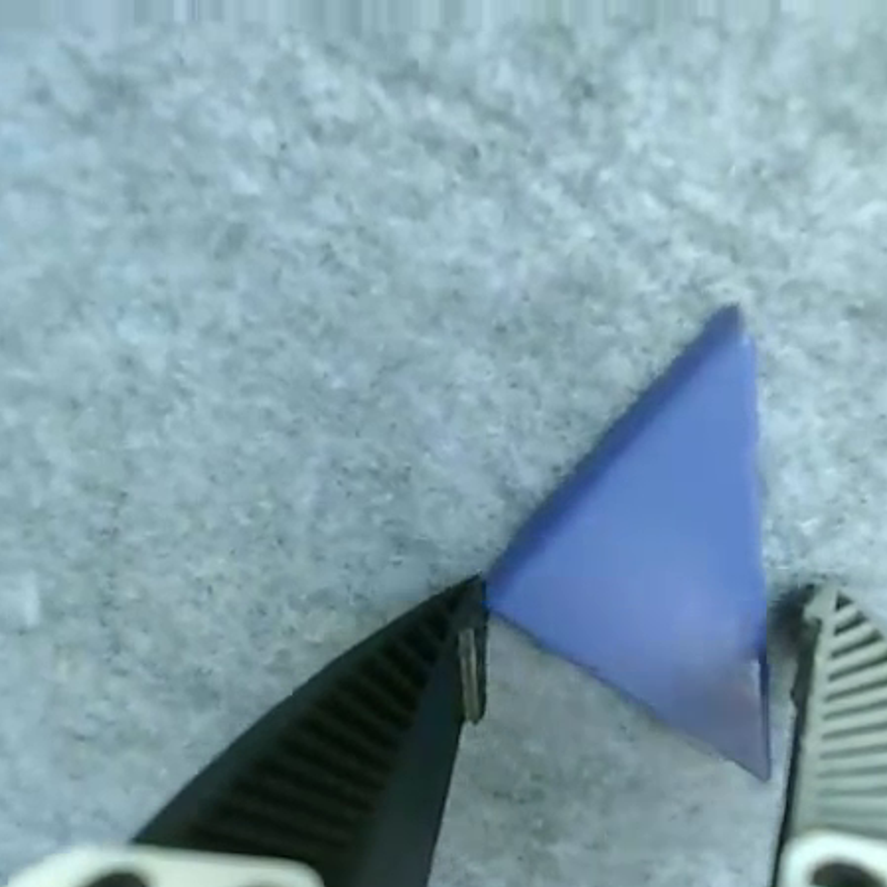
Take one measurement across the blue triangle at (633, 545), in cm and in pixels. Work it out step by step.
Physical size ≈ 3.0 cm
Edges: (507, 549), (760, 542)
Size in pixels = √((760 − 507)² + (549 − 542)²) = 253 px
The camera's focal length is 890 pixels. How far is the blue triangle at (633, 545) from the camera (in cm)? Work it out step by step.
Distance = focal length × physical size / size in pixels = 890 × 3.0 / 253 = 10.6 cm
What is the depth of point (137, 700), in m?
0.133
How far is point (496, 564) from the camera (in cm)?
11.4
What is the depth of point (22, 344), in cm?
10.5
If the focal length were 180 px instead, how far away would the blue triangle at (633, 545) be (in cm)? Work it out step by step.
Distance = focal length × physical size / size in pixels = 180 × 3.0 / 253 = 2.1 cm
